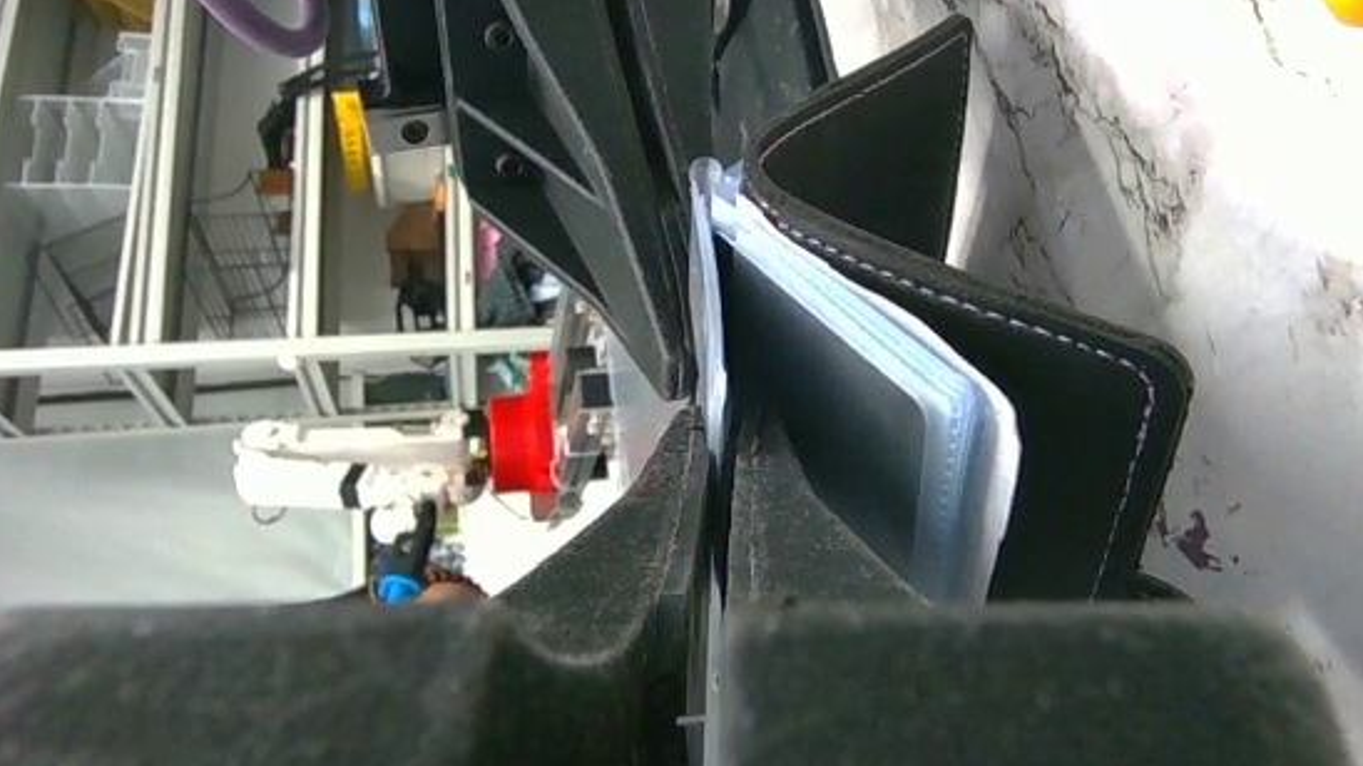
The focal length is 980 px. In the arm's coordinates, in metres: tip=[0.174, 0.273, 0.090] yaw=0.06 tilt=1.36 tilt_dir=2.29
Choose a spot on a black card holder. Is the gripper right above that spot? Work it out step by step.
Black card holder: pixel (854, 177)
Spot straight below the gripper: (1166, 406)
Error right in the picture ≈ -0.018 m
Error up in the picture ≈ 0.041 m
Picture right, in the arm's axes = (cos(yaw), sin(yaw)) = (cos(0.06), sin(0.06)) = (0.998, 0.060)
Picture up, in the arm's axes = (-sin(yaw), cos(yaw)) = (-0.060, 0.998)
Move = error right × picture right + error up × picture up = -0.018 × (0.998, 0.060) + 0.041 × (-0.060, 0.998) = (-0.020, 0.040) m
New position = tip + move = (0.174, 0.273) + (-0.020, 0.040) = (0.154, 0.313) m
Length of the move = √((-0.020)² + 0.040²) = 0.045 m
Lined up (within 0.02 m)? 0.045 ≥ 0.02, so no
